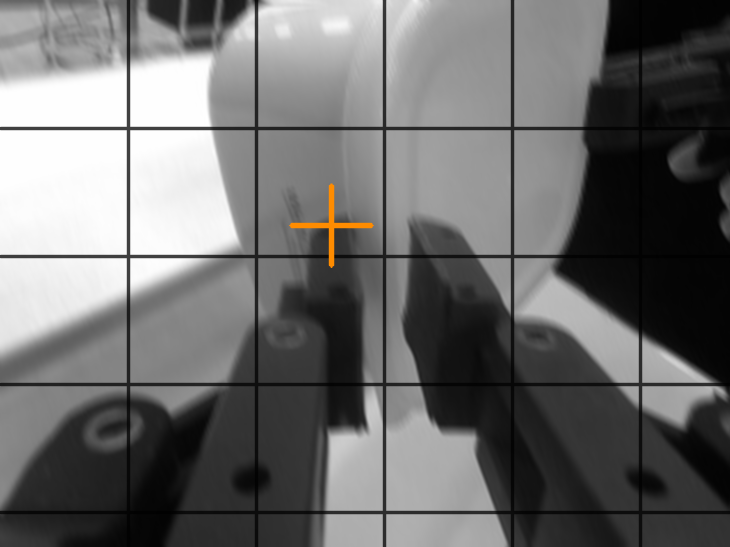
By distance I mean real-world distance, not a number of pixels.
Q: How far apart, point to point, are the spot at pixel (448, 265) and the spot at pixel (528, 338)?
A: around 2.2 cm
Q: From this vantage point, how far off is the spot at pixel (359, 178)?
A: around 12.9 cm
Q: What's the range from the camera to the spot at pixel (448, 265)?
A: around 9.5 cm
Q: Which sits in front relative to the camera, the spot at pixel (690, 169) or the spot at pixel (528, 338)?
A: the spot at pixel (528, 338)
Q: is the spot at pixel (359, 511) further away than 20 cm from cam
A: yep
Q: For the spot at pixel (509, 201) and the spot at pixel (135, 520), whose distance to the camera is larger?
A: the spot at pixel (509, 201)
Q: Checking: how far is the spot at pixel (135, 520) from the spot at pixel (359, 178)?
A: around 9.5 cm
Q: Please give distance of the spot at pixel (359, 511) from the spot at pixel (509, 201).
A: around 25.7 cm
